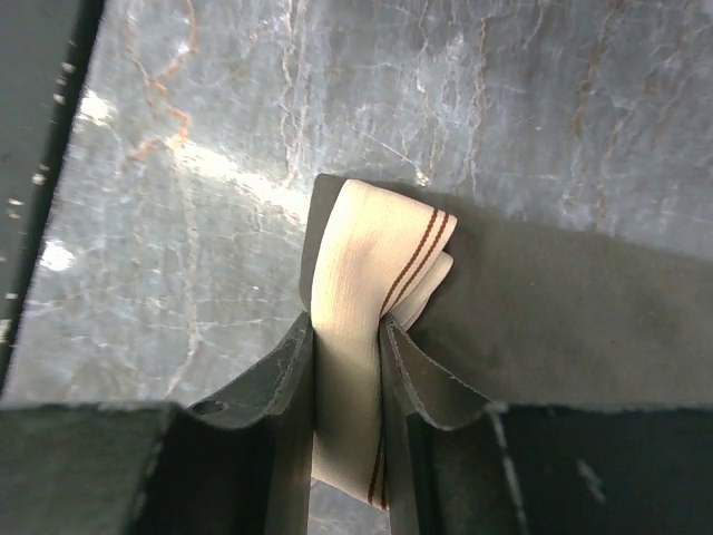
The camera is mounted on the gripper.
(1) Depth estimate for the point at 556,490, please. Round it.
Solution: 3 cm
(2) Distance of the point at 502,175 from the lens?
Options: 8 cm | 14 cm | 5 cm | 3 cm
Solution: 14 cm
(3) please estimate depth for the point at 19,330
Options: 37 cm | 19 cm
Solution: 19 cm
(4) Find the depth of the point at 295,253.
Options: 16 cm | 47 cm | 82 cm | 27 cm
Solution: 16 cm
